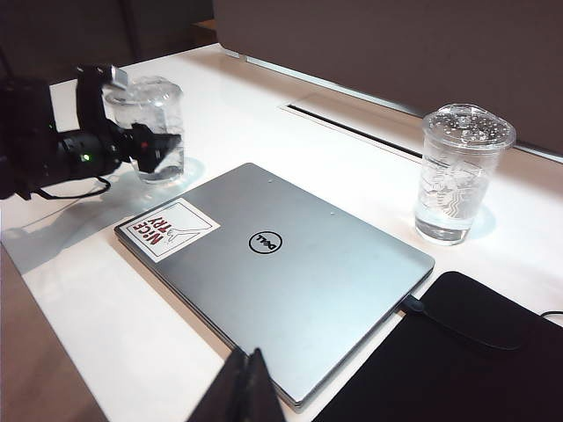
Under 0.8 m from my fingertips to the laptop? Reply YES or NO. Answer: YES
